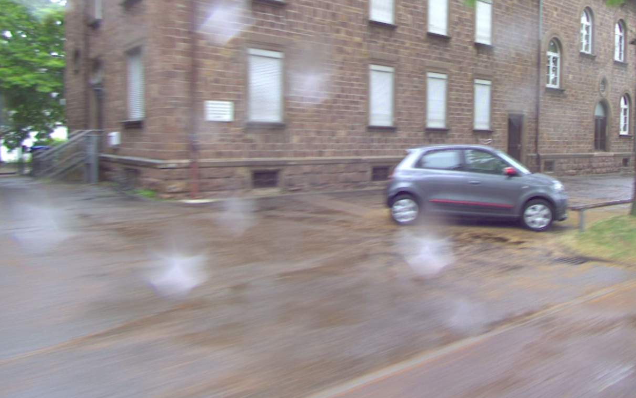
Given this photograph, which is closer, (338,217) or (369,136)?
(338,217)

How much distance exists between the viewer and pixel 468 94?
63.4 ft

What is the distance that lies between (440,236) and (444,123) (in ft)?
34.7

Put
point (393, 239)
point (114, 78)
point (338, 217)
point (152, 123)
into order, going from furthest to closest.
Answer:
point (114, 78) > point (152, 123) > point (338, 217) > point (393, 239)

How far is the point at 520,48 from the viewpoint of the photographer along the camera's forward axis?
21.0m

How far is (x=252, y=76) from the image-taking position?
1410 cm

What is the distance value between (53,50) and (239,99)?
1960cm

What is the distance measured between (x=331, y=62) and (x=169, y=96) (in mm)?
5048

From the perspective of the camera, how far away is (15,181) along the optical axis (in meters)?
17.4

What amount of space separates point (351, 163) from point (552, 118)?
1197 cm

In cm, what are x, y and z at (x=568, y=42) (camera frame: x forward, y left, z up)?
(2346, -1192, 710)

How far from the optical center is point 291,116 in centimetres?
1494

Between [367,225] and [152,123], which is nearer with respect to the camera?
[367,225]

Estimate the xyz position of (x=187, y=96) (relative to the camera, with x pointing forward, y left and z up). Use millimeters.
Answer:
(13090, 3206, 2447)

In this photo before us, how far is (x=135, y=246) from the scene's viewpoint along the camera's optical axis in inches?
302

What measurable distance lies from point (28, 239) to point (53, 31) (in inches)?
1024

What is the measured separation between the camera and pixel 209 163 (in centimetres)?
1354

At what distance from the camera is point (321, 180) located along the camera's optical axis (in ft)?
51.2

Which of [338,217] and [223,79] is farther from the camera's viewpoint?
[223,79]

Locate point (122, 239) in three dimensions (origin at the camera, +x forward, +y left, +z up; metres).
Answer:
(8.16, 2.90, -0.57)

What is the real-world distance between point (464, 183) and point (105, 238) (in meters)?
6.17

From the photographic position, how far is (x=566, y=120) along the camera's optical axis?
23.5 meters

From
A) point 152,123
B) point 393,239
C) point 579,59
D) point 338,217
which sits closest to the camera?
point 393,239
